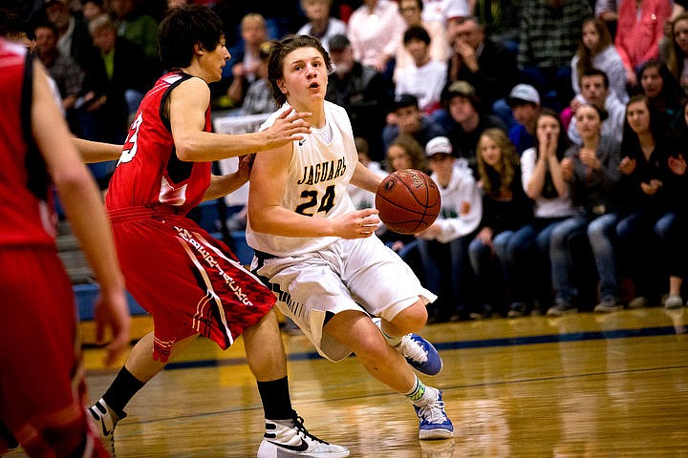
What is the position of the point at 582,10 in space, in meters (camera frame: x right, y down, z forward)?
(2.33, -2.14, 18.12)

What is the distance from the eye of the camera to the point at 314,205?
328 inches

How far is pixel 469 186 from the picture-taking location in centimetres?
1631

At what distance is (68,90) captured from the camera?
70.4ft

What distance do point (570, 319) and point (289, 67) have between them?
6865 millimetres

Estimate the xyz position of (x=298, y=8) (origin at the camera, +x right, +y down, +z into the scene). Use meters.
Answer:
(-0.60, -2.90, 24.36)

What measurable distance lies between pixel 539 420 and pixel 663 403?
589 mm

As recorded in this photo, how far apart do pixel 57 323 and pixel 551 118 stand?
11513 mm

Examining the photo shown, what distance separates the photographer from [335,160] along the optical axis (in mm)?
8367

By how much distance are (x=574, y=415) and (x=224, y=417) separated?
2423mm

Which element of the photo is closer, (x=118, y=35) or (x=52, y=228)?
(x=52, y=228)

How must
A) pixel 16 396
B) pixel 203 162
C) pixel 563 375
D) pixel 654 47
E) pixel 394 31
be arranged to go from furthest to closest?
pixel 394 31, pixel 654 47, pixel 563 375, pixel 203 162, pixel 16 396

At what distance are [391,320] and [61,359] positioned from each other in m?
3.65

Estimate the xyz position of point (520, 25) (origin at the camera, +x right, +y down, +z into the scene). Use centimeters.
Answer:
(189, -219, 1991)

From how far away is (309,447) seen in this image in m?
7.64

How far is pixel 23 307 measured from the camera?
4.46 m

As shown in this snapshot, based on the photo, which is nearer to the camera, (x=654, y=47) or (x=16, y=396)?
(x=16, y=396)

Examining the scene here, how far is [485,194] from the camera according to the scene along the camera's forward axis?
54.0 ft

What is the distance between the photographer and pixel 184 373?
13562 mm

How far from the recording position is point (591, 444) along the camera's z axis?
7125 millimetres

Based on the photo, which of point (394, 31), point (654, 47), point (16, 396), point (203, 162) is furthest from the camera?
point (394, 31)

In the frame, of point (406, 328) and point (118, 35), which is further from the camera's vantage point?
point (118, 35)

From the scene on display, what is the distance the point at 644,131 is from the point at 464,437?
766 cm
